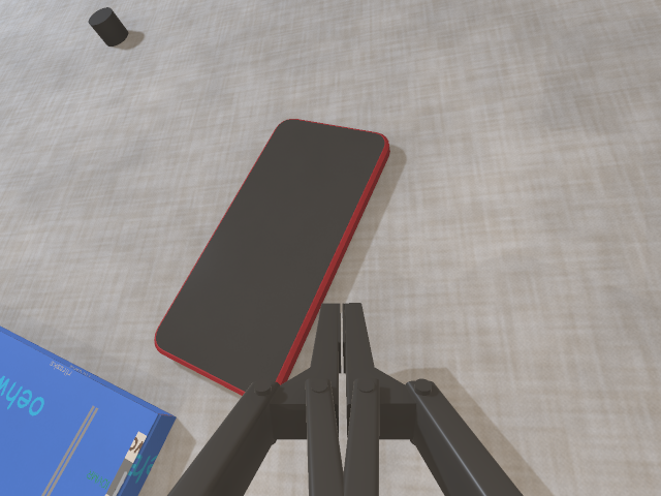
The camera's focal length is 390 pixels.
What vertical offset, in the gripper frame, lies between the cap and the gripper's approach axis?
4.5 inches up in the tool frame.
What lateral offset separates the phone from the gripper's fingertips?
Approximately 1.2 inches left.
What distance is pixel column 13, row 219 from the robot's fingertips?
Close to 9.3 inches.
quick one: wrist camera frame, up or down for the fingers to point at pixel column 399, row 133
Shift up, then it points at pixel column 399, row 133.
What's the distance to pixel column 201, row 22 from the camera position?
12.0 inches or so.
What distance along the pointing axis separates the jaws from the cap?
8.8 inches along the approach axis.
lateral/vertical alignment correction for pixel column 201, row 22
Translate 4.2 inches left and 4.6 inches up.
The phone: still ahead of the fingertips after they advance 0.69 inches in the direction they face?
yes
